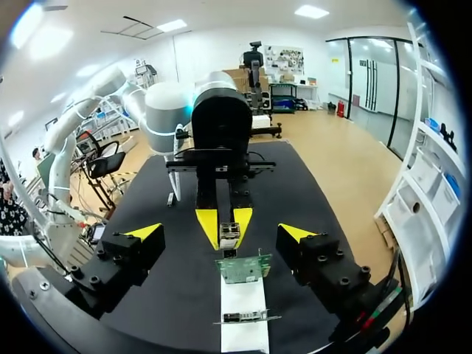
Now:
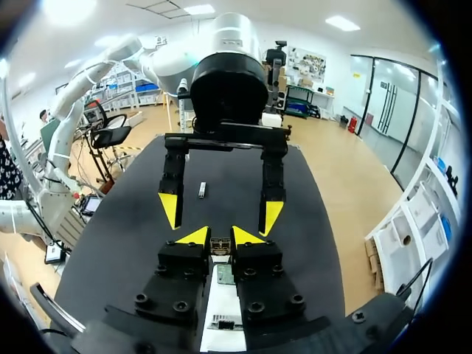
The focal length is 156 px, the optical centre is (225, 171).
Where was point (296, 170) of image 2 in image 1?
[290, 165]
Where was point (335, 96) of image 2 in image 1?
[318, 85]
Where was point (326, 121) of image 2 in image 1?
[314, 111]
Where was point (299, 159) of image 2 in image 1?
[292, 153]
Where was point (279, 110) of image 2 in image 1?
[267, 110]
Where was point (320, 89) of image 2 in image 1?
[302, 81]
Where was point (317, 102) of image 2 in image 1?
[302, 94]
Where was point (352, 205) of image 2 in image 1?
[355, 188]
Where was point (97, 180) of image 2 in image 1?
[100, 209]
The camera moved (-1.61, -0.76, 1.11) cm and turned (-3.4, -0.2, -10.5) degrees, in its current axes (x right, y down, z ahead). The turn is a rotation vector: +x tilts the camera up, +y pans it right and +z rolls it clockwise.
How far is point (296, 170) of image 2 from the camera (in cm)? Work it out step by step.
Match in image 1: (290, 165)
Lens distortion: too large to triangulate
Estimated depth ≈ 51.8 cm
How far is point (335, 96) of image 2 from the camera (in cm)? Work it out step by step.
Match in image 1: (318, 85)
Lens distortion: too large to triangulate
Estimated depth ≈ 313.3 cm
